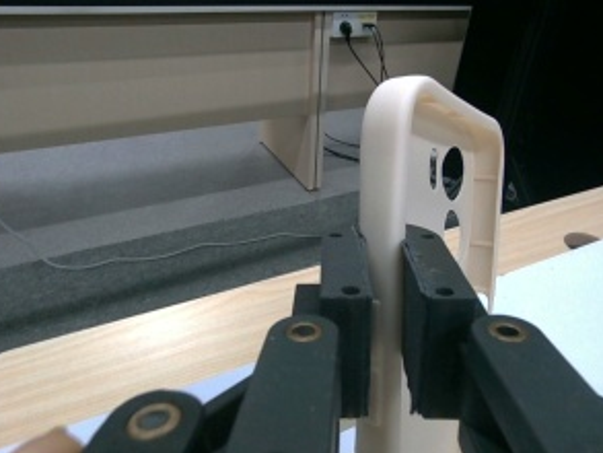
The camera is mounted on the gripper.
Input: Okay, pixel column 293, row 17 versus pixel column 200, row 215: which one's closer to the camera?
Output: pixel column 293, row 17
Input: Okay, pixel column 33, row 431 versus pixel column 192, row 192: which one's closer to the camera?
Output: pixel column 33, row 431
Input: Okay, pixel column 229, row 363 versus pixel column 206, row 254: which one's closer to the camera?
Output: pixel column 229, row 363
Input: How far does the camera sit from pixel column 62, row 54?
Output: 1.17 metres
Input: I'm wondering how far pixel column 33, row 431 is from pixel column 293, row 17.
Output: 1.32 metres
Input: Please give distance of pixel column 229, row 363 from pixel column 200, row 215.
Output: 1.32 metres
Input: need distance pixel column 62, row 54 to pixel column 192, row 192
Output: 0.66 metres
